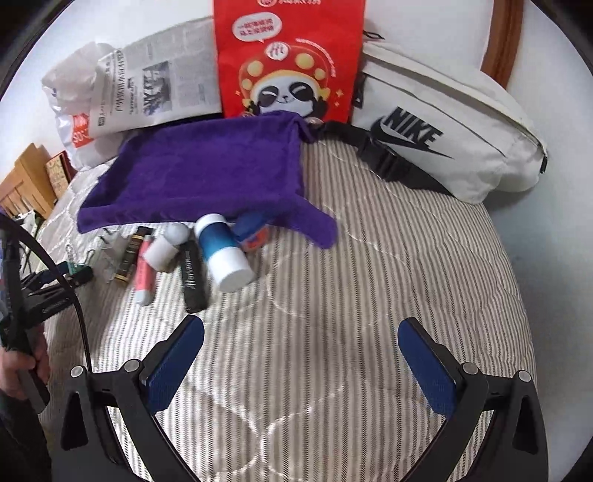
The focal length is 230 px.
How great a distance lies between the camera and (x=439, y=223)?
26.7cm

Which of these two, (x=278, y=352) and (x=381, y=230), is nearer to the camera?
(x=278, y=352)

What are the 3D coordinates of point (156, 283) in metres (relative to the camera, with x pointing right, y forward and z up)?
(-0.156, 0.208, -0.034)

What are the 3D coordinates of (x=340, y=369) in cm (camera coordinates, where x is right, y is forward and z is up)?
(3.3, 17.2, -10.0)

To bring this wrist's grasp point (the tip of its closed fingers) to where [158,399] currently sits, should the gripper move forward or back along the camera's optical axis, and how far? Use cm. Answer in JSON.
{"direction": "back", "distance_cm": 7.3}

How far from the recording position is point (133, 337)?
173mm

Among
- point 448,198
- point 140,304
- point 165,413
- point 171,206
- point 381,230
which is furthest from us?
point 448,198

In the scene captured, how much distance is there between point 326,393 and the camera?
0.528 feet

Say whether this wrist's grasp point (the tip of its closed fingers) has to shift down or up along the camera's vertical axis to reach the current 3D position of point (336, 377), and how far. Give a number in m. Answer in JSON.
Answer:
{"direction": "down", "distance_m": 0.069}

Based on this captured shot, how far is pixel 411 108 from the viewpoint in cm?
25.5

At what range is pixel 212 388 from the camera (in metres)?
0.157

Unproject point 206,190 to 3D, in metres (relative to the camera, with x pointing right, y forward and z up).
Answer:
(-0.125, 0.276, 0.080)

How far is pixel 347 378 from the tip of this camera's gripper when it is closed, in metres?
0.089

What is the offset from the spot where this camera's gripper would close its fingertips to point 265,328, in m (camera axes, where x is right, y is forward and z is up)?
(-0.032, 0.061, -0.031)

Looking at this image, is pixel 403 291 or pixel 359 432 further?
pixel 403 291

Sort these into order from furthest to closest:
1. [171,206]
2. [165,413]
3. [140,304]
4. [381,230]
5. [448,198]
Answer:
1. [448,198]
2. [381,230]
3. [171,206]
4. [140,304]
5. [165,413]

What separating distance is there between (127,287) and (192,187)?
0.157m

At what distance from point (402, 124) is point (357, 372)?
0.331 meters

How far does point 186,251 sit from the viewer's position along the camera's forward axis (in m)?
0.219

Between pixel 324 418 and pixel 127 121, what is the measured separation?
0.519m

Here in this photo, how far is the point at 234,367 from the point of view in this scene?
16.9 cm

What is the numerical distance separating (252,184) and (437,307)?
0.263 metres

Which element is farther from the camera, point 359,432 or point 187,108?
point 187,108

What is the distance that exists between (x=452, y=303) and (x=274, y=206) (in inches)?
8.63

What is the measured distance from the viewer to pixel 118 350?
16.3cm

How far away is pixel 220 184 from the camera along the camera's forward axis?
0.927 ft

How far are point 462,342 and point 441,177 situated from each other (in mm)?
236
